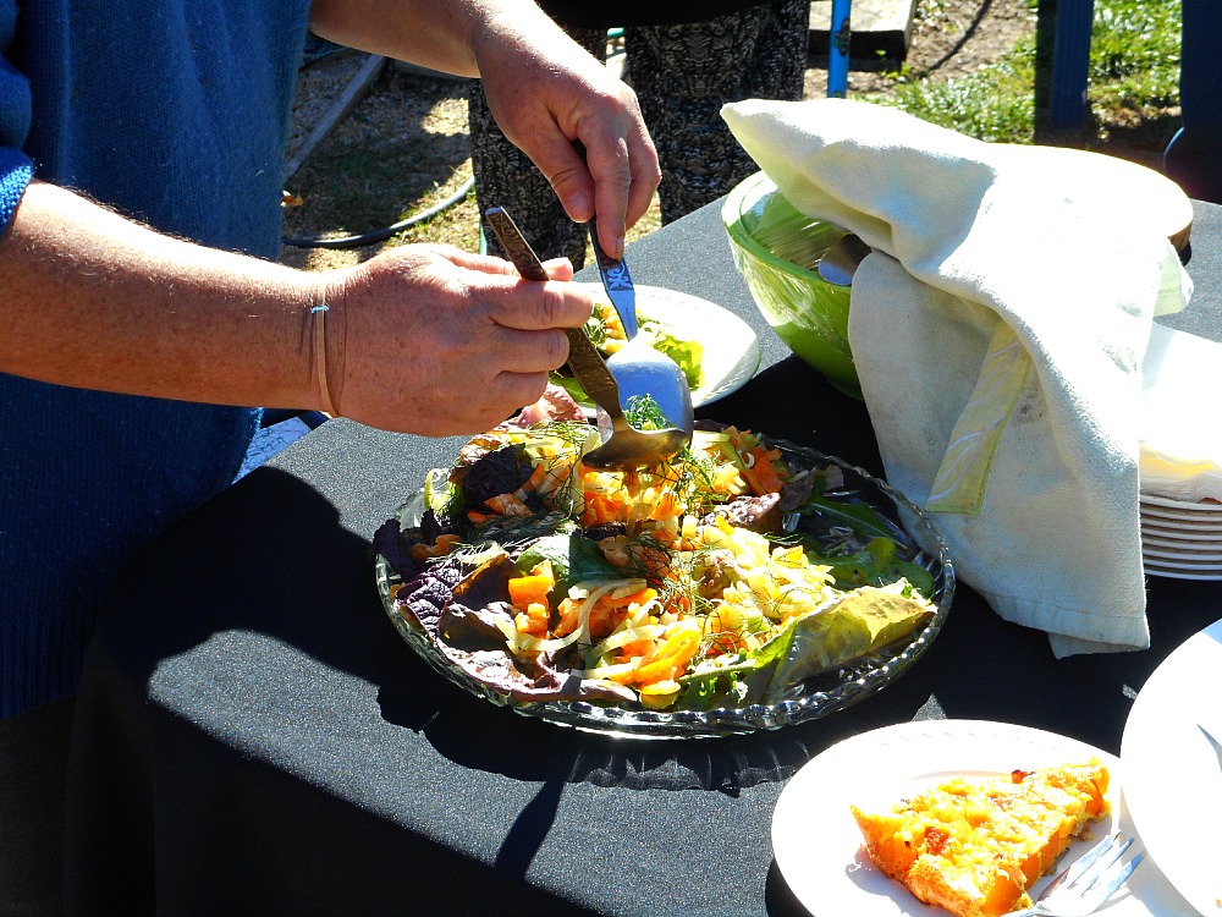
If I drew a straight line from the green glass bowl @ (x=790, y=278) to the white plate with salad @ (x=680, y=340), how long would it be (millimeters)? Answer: Approximately 137 mm.
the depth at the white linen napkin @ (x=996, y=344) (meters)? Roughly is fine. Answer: Approximately 1.08 m.
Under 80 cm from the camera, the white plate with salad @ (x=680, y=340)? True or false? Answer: False.
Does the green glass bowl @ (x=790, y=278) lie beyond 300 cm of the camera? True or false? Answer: False.
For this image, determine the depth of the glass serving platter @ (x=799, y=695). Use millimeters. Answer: Approximately 970 mm.
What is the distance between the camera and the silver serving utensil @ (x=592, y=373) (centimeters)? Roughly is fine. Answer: Approximately 106 cm.
